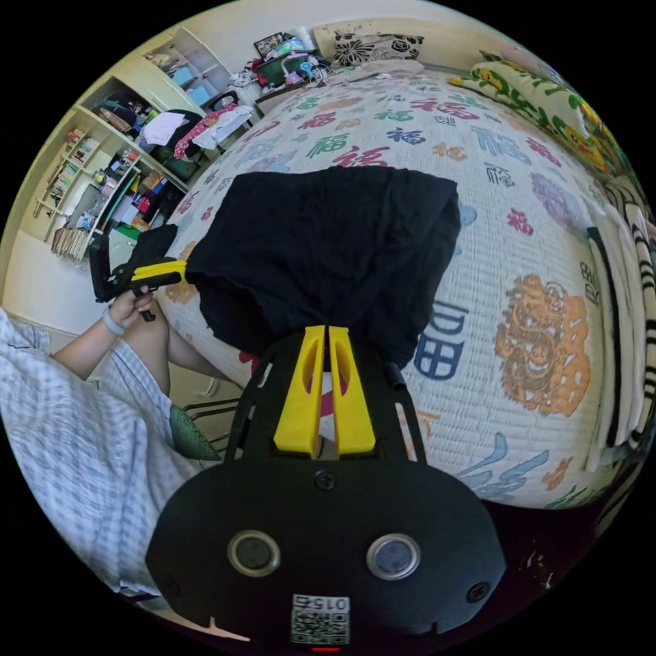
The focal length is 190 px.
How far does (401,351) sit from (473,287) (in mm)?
104

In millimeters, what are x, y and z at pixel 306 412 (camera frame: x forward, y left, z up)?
(68, 7, -30)

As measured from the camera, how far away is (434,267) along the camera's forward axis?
166mm

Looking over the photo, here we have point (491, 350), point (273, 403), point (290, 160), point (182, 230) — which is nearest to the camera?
point (273, 403)

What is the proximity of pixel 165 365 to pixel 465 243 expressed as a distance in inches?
24.15

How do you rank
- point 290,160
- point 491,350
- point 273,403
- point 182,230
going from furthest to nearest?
point 182,230 → point 290,160 → point 491,350 → point 273,403

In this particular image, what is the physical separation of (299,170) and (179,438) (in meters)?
0.544

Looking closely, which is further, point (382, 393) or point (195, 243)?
point (195, 243)

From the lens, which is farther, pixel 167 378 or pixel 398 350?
pixel 167 378

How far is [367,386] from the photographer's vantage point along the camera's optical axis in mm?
78

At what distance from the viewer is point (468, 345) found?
0.496 ft

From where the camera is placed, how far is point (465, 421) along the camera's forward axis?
0.137 meters

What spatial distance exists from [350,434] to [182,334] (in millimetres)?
409

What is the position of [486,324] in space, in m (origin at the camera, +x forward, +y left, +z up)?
(0.149, -0.155, 0.006)

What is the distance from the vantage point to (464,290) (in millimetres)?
162

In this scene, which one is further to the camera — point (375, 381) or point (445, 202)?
point (445, 202)

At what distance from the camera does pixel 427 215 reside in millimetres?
161

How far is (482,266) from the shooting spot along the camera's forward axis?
159 millimetres

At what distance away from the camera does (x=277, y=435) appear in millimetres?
60

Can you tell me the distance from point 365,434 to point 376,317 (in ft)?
0.420

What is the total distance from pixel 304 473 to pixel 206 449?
31.5 centimetres

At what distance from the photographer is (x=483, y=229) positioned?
0.163 meters

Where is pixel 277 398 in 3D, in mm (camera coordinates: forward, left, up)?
(73, 20, -27)
